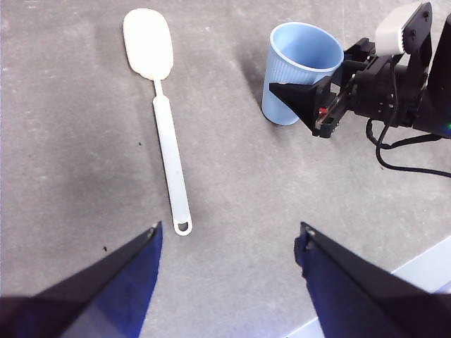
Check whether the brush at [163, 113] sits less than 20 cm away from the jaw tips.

no

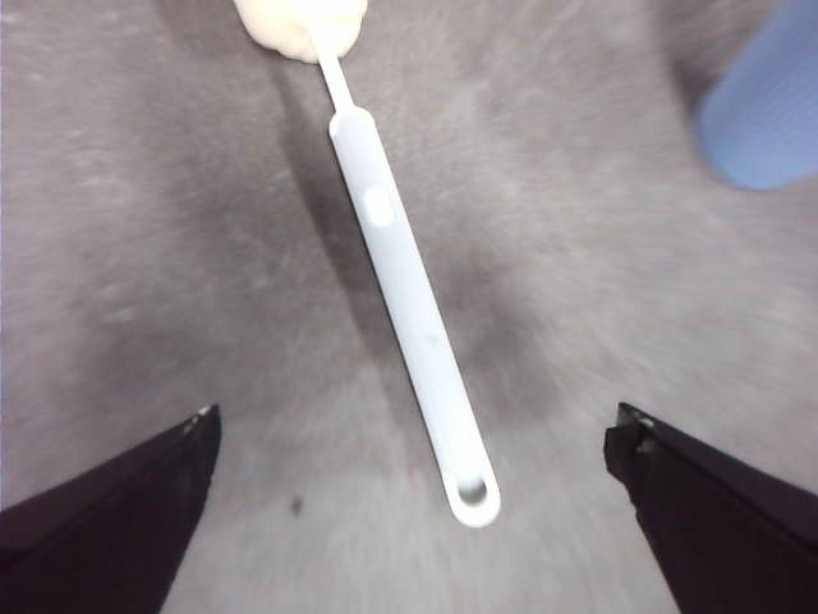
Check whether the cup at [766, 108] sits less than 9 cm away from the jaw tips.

no

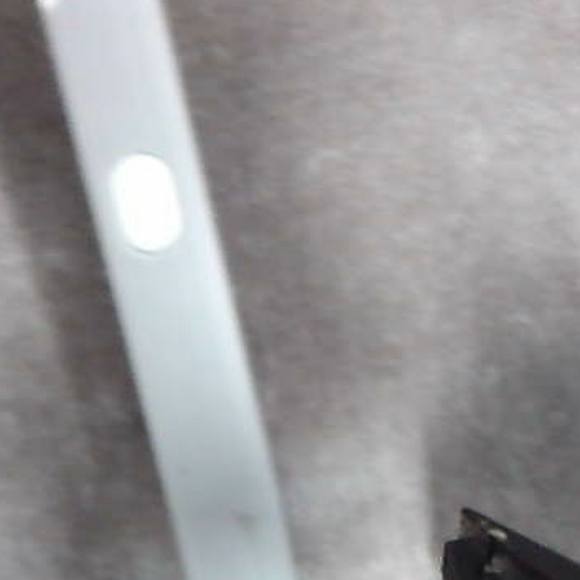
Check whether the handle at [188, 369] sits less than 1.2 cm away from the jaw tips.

no

